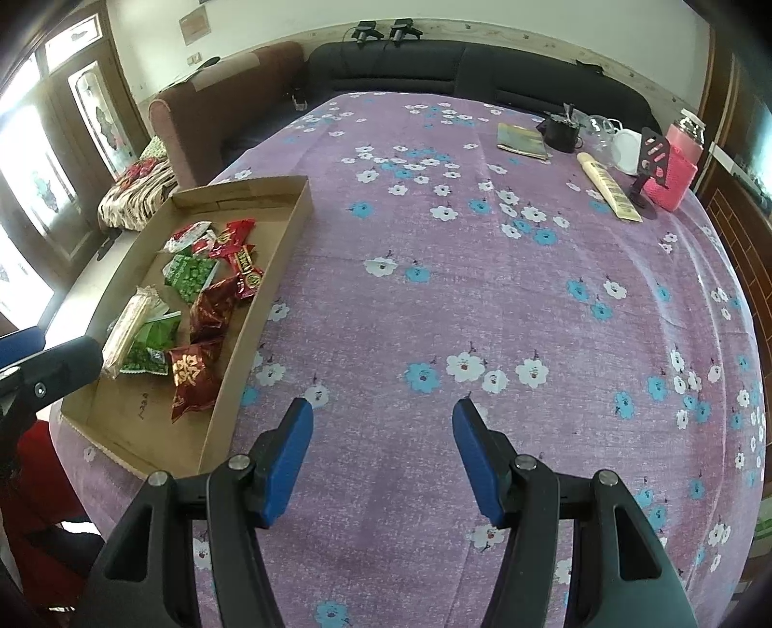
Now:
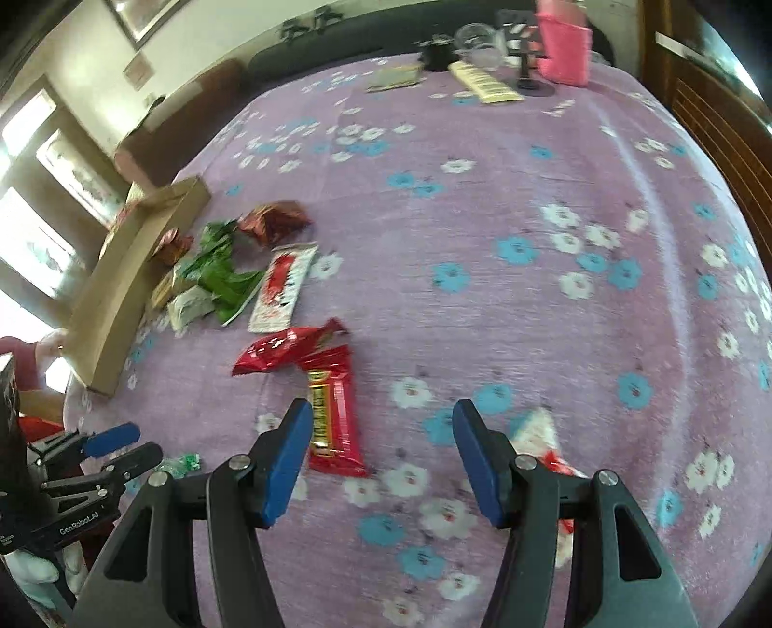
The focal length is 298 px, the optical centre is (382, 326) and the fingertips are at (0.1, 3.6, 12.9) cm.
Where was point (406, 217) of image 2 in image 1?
[591, 337]
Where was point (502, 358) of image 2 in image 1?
[647, 470]
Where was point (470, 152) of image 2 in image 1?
[621, 276]
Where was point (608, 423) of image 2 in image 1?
[683, 508]
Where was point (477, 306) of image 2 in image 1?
[638, 431]
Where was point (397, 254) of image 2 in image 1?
[591, 376]
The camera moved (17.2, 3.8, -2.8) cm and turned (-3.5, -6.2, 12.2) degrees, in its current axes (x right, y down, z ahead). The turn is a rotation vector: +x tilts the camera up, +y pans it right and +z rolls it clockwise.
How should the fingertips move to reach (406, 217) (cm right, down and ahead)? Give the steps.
Match in image 1: (591, 337)
Lens distortion: too large to triangulate
Depth by eye ≈ 20.7 cm
Right of the camera ≈ 1.8 cm
Down from the camera ≈ -8.0 cm
Offset = (right, down, depth) - fingertips = (1.8, -8.0, 20.7) - (0.1, 3.6, 12.9) = (1.7, -11.6, 7.8) cm
Between the fingers? no
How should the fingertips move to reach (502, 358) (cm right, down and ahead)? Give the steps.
Match in image 1: (647, 470)
Lens distortion: too large to triangulate
Depth by eye ≈ 14.5 cm
Right of the camera ≈ 6.2 cm
Down from the camera ≈ 1.6 cm
Offset = (right, down, depth) - fingertips = (6.2, 1.6, 14.5) - (0.1, 3.6, 12.9) = (6.1, -2.0, 1.6) cm
Between the fingers? no
